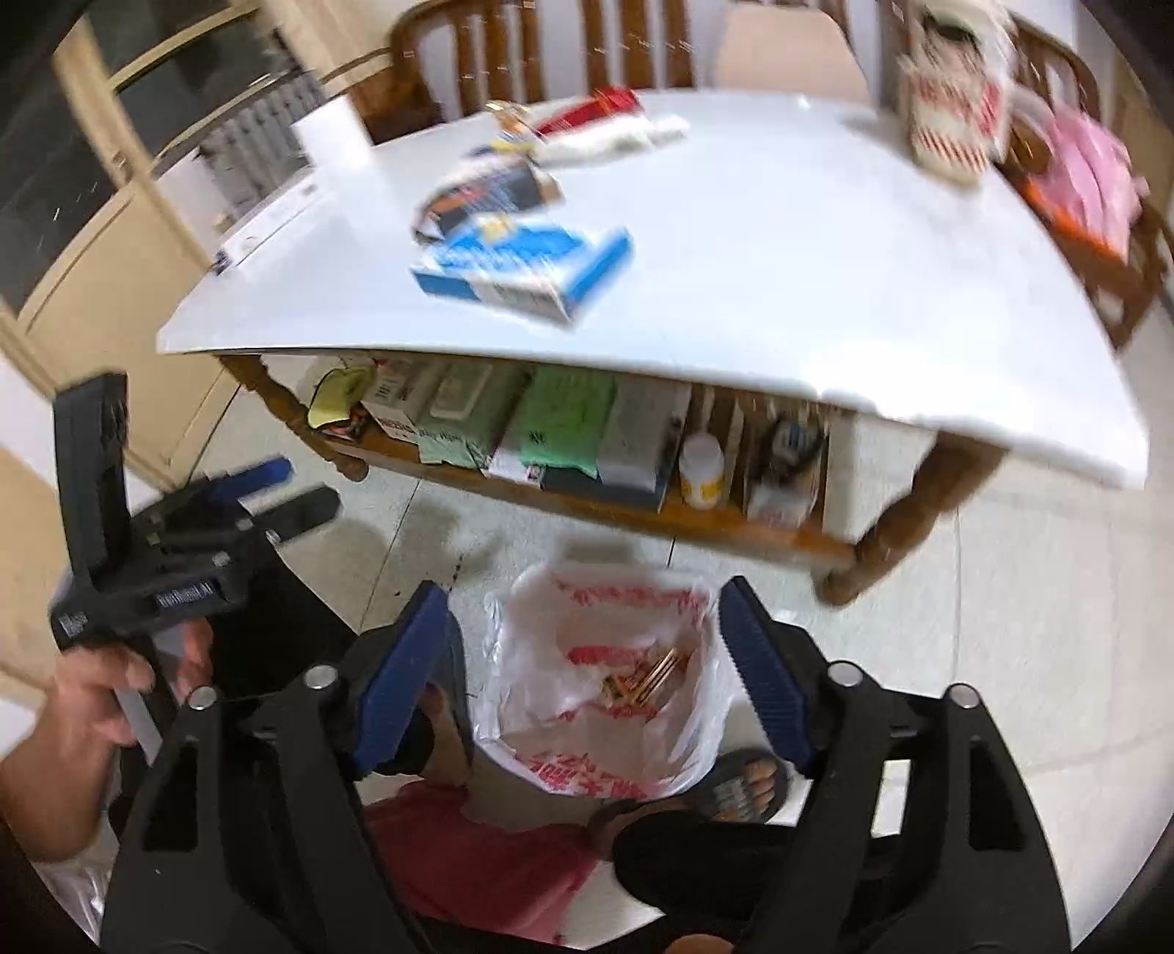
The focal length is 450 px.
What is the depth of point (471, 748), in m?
0.566
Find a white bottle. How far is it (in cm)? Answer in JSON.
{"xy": [701, 470], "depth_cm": 44.8}
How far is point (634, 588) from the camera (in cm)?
46.4
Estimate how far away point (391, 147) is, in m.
0.528
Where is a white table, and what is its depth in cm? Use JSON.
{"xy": [771, 257], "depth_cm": 20.0}
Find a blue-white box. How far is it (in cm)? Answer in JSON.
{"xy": [525, 268], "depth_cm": 19.2}
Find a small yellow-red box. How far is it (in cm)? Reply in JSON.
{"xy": [646, 679], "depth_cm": 53.0}
